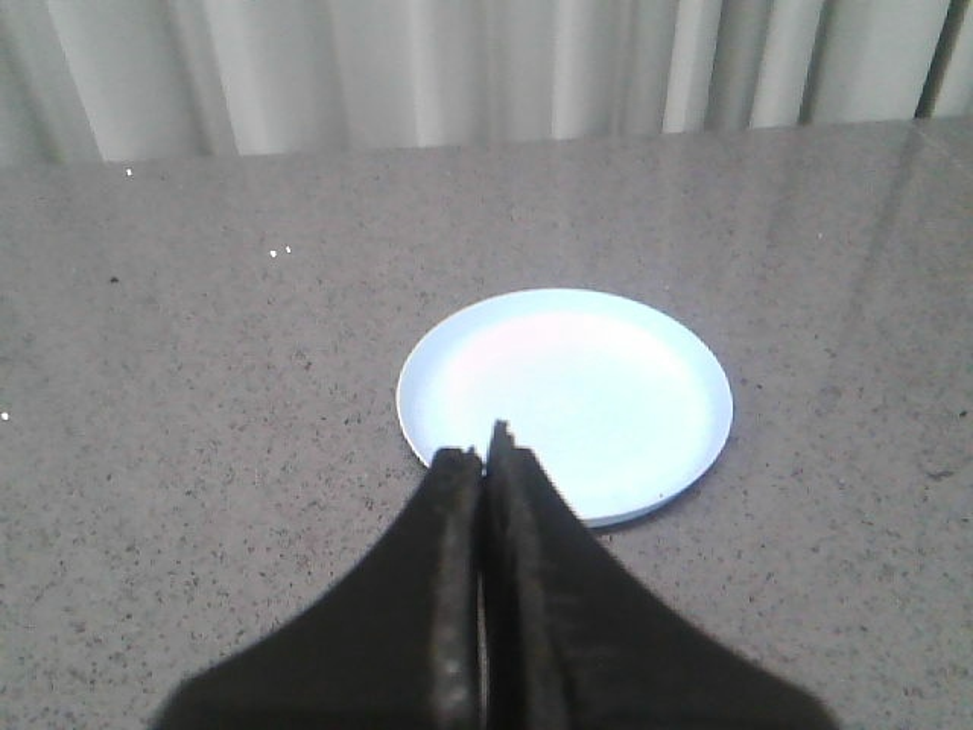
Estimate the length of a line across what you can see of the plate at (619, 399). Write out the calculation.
Physical size ≈ 18.3 cm
Edges: (420, 341), (718, 452)
Size in the image = √((718 - 420)² + (452 - 341)²) = 318 px
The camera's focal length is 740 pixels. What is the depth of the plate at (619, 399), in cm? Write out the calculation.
Distance from the camera = focal length · physical size / size in the image = 740 · 18.3 / 318 = 42.6 cm
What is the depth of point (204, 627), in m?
0.334
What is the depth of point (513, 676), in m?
0.080
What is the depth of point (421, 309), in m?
0.513
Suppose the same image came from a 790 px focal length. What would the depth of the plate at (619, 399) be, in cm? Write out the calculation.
Distance from the camera = focal length · physical size / size in the image = 790 · 18.3 / 318 = 45.5 cm
